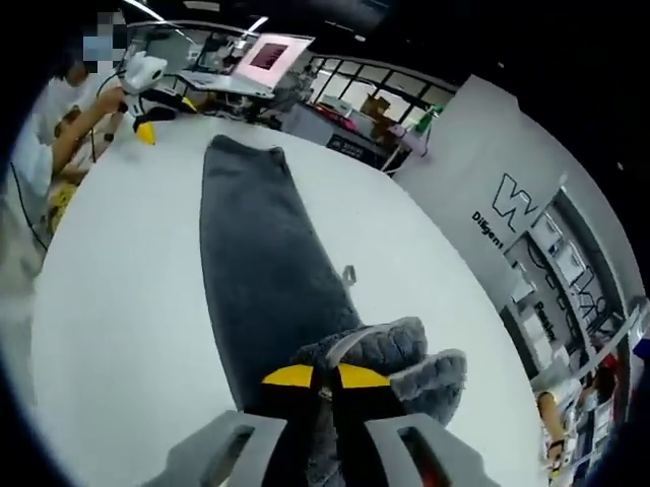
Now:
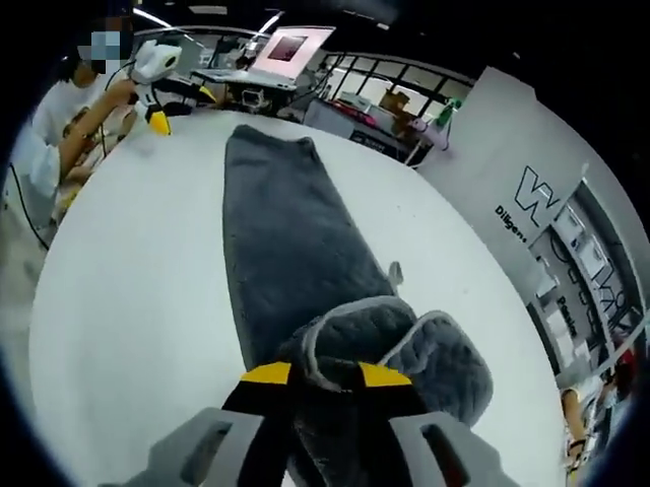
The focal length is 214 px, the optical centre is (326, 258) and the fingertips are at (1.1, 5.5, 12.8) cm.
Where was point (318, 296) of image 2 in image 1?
[280, 299]
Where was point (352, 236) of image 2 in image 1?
[313, 244]
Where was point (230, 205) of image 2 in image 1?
[206, 213]
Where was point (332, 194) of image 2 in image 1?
[298, 204]
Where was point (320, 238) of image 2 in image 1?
[284, 245]
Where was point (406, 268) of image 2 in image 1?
[362, 271]
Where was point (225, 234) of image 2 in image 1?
[202, 242]
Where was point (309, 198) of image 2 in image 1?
[277, 207]
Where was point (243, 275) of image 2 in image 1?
[217, 281]
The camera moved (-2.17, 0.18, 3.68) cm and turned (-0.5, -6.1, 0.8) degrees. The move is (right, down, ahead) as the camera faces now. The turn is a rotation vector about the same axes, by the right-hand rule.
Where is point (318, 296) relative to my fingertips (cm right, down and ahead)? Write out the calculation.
Match in image 1: (280, 299)
Lens distortion: too large to triangulate
Estimated depth ≈ 18.6 cm
Right of the camera = (x - centre x) × depth / focal length = (318 - 326) × 18.6 / 214 = -0.7 cm
Down from the camera = (y - centre y) × depth / focal length = (296 - 258) × 18.6 / 214 = 3.3 cm
Offset = (right, down, depth) - fingertips = (-0.7, 3.3, 18.6) - (1.1, 5.5, 12.8) = (-1.8, -2.2, 5.8) cm
Would the fingertips close on that exact spot? no
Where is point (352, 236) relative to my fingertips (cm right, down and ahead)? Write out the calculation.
Match in image 1: (313, 244)
Lens distortion: too large to triangulate
Estimated depth ≈ 26.7 cm
Right of the camera ≈ 3.4 cm
Down from the camera ≈ -2.8 cm
Offset = (right, down, depth) - fingertips = (3.4, -2.8, 26.7) - (1.1, 5.5, 12.8) = (2.3, -8.3, 13.9) cm
Would the fingertips close on that exact spot? no
